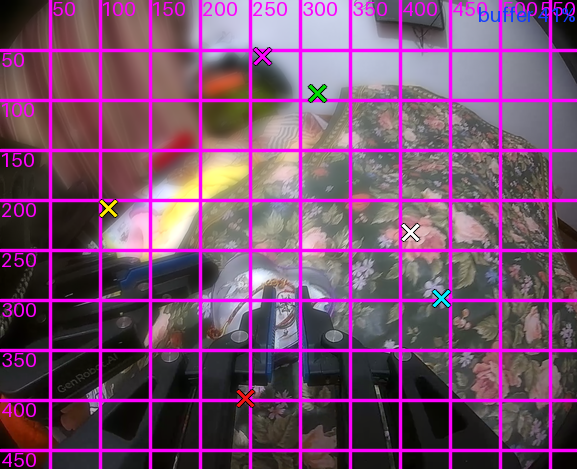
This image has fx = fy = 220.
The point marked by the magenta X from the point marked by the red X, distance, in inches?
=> 67.1 inches
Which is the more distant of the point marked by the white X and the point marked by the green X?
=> The point marked by the green X
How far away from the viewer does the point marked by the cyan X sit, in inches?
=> 5.7 inches
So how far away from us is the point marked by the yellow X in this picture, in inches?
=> 49.9 inches
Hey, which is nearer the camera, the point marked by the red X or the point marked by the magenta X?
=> The point marked by the red X
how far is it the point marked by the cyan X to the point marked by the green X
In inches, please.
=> 63.4 inches
